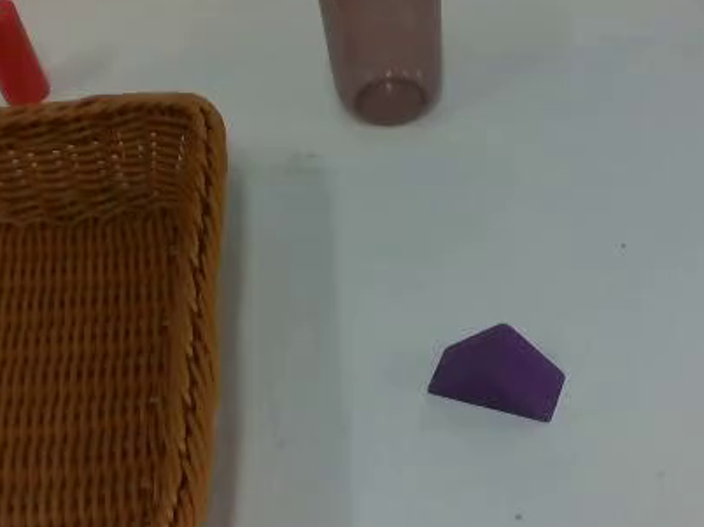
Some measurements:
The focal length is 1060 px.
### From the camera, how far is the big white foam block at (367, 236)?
The camera can't see the big white foam block from here.

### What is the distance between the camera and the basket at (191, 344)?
Looking through the camera, the basket at (191, 344) is about 448 mm away.

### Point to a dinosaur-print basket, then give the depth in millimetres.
The camera can't see the dinosaur-print basket from here.

